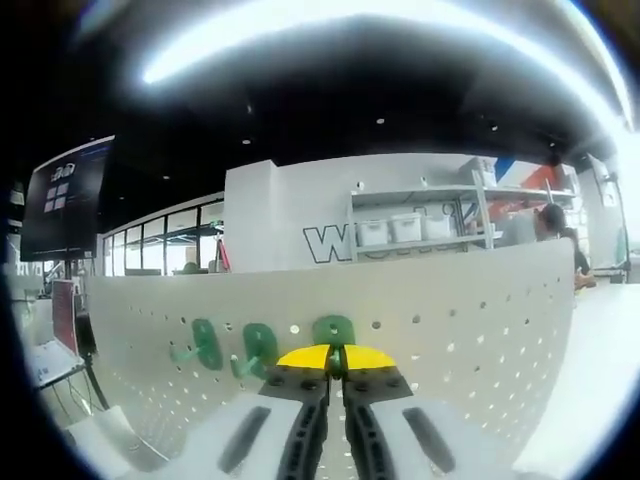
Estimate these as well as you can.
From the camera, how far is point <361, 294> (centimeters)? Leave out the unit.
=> 12.4
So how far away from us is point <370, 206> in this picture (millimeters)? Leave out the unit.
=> 2492
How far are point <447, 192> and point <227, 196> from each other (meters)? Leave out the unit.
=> 2.878
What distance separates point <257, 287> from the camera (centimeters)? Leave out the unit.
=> 13.1
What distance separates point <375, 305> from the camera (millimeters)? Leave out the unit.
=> 123
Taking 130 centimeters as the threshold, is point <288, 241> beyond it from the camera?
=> yes
